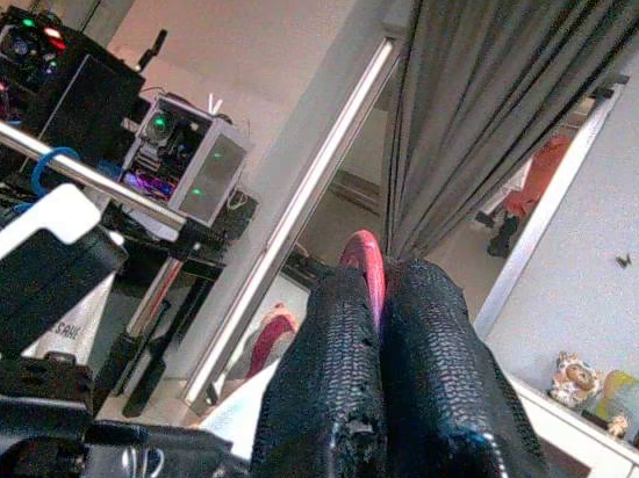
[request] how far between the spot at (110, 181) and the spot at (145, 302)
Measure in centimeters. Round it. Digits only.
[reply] 18
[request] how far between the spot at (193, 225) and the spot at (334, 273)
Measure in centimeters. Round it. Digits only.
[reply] 62
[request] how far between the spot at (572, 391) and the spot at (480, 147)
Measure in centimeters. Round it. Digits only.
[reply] 81
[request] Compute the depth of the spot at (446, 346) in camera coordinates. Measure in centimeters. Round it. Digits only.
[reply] 6
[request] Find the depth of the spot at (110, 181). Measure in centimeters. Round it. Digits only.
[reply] 63
